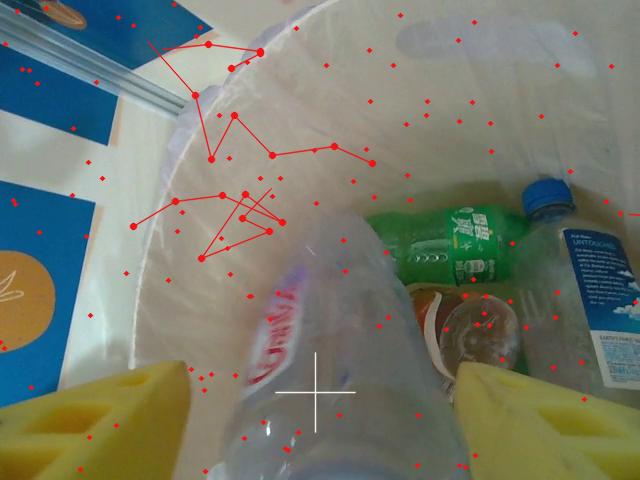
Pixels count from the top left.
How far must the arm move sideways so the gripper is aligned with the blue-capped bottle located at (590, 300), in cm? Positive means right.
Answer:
+14.5
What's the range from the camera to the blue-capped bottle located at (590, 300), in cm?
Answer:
21.1
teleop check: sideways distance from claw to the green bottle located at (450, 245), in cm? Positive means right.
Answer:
+9.3
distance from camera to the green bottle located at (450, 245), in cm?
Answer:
28.5
